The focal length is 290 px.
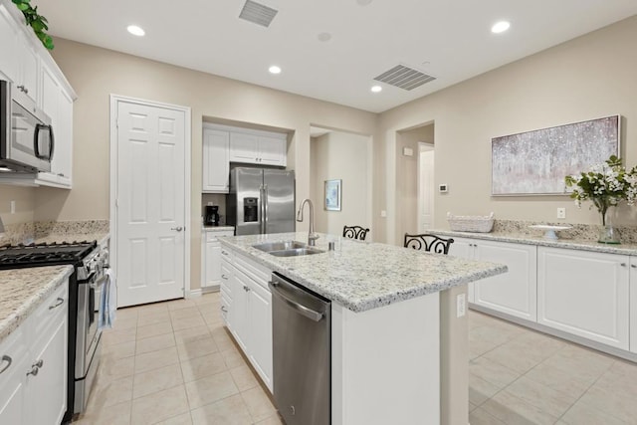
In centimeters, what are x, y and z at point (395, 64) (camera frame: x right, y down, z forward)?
(99, -190, 376)

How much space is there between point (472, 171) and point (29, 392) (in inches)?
180

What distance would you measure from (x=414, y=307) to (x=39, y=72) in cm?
320

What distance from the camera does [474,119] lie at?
403 centimetres

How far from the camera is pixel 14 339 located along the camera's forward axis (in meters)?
1.02

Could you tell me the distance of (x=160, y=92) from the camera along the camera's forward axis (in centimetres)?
370

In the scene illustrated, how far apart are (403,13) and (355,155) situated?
3.65 metres

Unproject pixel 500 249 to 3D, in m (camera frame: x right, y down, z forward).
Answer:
(1.96, 0.40, 3.15)

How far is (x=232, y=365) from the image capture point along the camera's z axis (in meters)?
2.28

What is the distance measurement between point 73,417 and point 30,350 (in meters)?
0.90

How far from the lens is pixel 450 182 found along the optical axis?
436 cm

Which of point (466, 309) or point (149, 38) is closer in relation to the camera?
point (466, 309)

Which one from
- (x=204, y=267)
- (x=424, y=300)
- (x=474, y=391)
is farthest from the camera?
(x=204, y=267)

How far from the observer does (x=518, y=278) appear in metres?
3.00

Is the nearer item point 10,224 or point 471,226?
point 10,224

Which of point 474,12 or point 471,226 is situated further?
point 471,226

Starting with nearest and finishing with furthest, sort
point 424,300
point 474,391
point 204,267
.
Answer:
point 424,300 → point 474,391 → point 204,267

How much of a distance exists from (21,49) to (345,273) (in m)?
2.69

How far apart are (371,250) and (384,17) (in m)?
2.29

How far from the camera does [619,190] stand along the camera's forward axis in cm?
255

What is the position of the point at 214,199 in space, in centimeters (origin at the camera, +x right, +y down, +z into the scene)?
(-164, -20, 461)

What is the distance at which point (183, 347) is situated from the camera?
257cm

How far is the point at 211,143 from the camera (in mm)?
4305
